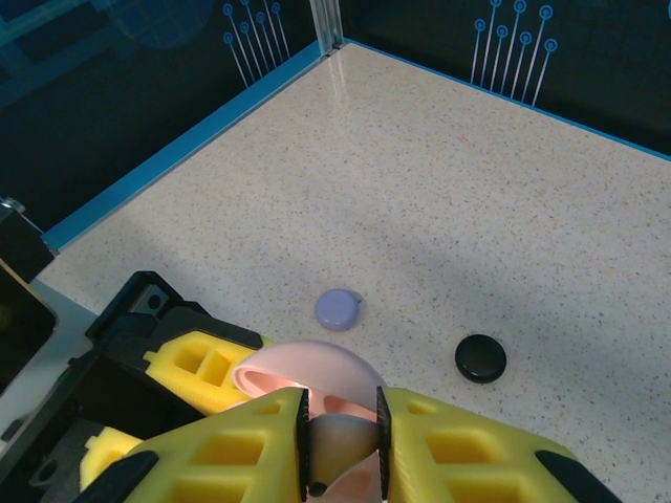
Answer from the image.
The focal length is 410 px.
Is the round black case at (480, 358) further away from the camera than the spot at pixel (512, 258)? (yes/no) No.
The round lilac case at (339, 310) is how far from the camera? I'd say 457 millimeters.
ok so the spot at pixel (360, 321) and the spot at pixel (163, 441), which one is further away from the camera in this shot The spot at pixel (360, 321) sits farther back.
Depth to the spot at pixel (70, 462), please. Estimated at 118 millimeters.
